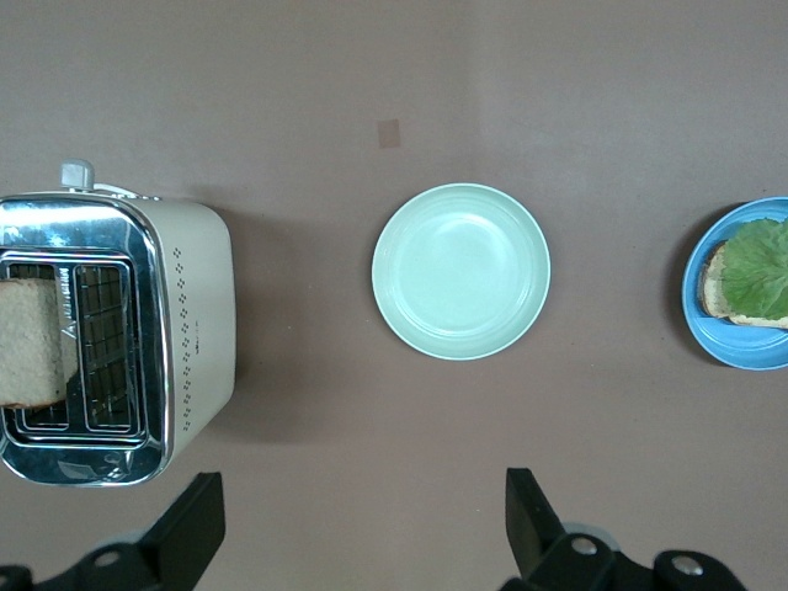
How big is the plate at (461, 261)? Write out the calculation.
True size ≈ 19.9 cm
Opposite edges: (372, 272), (549, 272)
Size in pixels = 549 − 372 = 177 px
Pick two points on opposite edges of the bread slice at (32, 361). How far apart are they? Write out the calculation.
True size ≈ 10.0 cm
Opposite edges: (32, 280), (32, 406)
Size in pixels = 406 − 280 = 126 px
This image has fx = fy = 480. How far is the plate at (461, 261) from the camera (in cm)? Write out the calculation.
Distance from the camera = focal length × true size / size in pixels = 480 × 19.9 / 177 = 54.0 cm
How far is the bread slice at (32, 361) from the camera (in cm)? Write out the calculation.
Distance from the camera = focal length × true size / size in pixels = 480 × 10.0 / 126 = 38.1 cm
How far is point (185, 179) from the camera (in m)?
0.54
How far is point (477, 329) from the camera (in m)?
0.56
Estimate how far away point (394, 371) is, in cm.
57.5
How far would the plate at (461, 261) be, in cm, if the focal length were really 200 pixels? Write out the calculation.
Distance from the camera = focal length × true size / size in pixels = 200 × 19.9 / 177 = 22.5 cm
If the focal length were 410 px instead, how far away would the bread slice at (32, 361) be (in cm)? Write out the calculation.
Distance from the camera = focal length × true size / size in pixels = 410 × 10.0 / 126 = 32.5 cm
